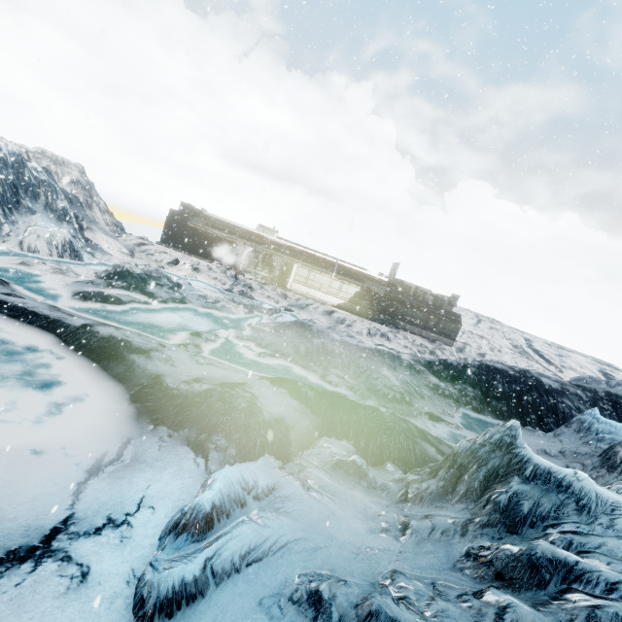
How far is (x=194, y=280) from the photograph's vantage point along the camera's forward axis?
26.0 metres

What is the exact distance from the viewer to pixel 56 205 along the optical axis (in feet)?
71.2

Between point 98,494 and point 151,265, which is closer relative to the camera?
point 98,494

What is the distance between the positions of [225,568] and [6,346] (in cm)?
899

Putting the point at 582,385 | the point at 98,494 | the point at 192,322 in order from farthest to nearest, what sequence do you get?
the point at 582,385, the point at 192,322, the point at 98,494

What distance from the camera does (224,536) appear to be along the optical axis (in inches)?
187

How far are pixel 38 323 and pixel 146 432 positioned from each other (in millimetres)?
6246

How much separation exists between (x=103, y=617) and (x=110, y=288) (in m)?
15.4

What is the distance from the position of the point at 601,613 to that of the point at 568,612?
0.29 metres

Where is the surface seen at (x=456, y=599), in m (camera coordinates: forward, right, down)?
(3.67, 1.71, 3.40)

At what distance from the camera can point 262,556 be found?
182 inches

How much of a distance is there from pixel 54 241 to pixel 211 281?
10.9 m

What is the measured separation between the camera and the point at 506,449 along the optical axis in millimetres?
5402

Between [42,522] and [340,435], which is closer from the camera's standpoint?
[42,522]

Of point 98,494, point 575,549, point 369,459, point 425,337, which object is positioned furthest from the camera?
point 425,337

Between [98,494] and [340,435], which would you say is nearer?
[98,494]

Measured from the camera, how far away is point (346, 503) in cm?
589

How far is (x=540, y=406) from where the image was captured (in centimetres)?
1955

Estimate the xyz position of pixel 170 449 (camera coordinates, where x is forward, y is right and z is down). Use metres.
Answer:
(6.77, -3.06, 3.01)

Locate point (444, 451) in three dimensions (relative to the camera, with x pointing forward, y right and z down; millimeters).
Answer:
(10727, 4609, 4844)

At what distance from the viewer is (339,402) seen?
10.4m

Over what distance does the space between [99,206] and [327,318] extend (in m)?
22.2

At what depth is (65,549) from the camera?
4.27m
